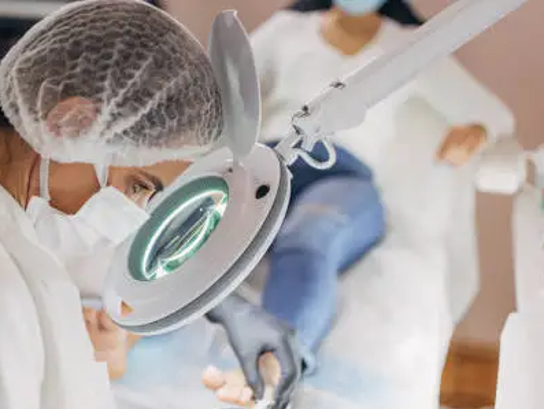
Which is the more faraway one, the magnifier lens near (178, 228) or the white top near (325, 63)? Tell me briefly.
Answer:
The farther one is the white top.
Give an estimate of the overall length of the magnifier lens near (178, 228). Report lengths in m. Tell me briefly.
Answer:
About 0.13 m.
